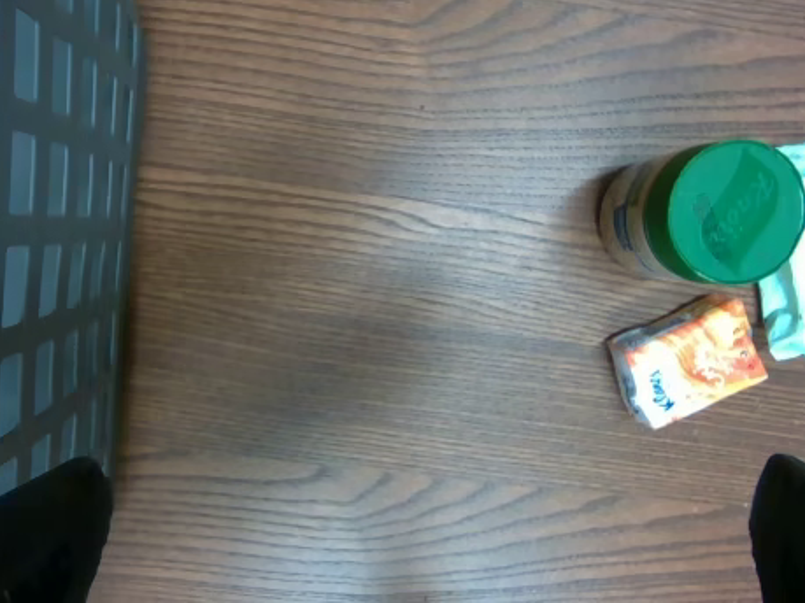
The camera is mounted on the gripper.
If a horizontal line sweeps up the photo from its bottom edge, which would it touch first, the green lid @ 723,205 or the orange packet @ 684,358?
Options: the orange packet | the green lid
the orange packet
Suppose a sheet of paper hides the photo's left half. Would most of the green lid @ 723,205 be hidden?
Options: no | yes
no
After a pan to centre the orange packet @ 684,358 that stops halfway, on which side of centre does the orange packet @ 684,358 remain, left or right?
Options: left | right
right
